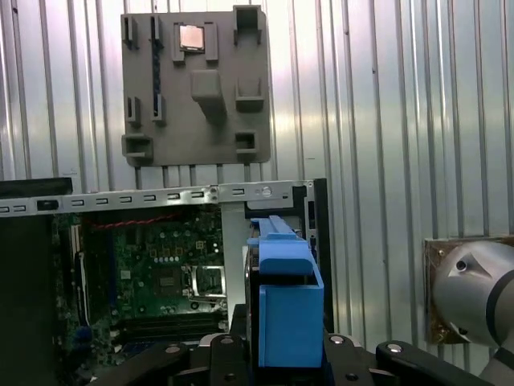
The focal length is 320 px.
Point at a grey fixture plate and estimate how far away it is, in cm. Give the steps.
Position in the image: (220, 126)
Endpoints: (124, 87), (267, 84)
Size in the image = sqrt((267 - 124)**2 + (87 - 84)**2) = 143 px
Actual size ~ 20.7 cm
Distance = focal length * actual size / size in the image = 320 * 20.7 / 143 = 46.3 cm
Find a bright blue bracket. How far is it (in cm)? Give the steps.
Position in the image: (290, 309)
Endpoints: (260, 294), (323, 289)
Size in the image = sqrt((323 - 260)**2 + (294 - 289)**2) = 63 px
Actual size ~ 2.1 cm
Distance = focal length * actual size / size in the image = 320 * 2.1 / 63 = 10.7 cm
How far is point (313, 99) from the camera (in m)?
0.471
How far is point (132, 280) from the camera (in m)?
0.450
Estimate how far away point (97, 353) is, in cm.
44.8
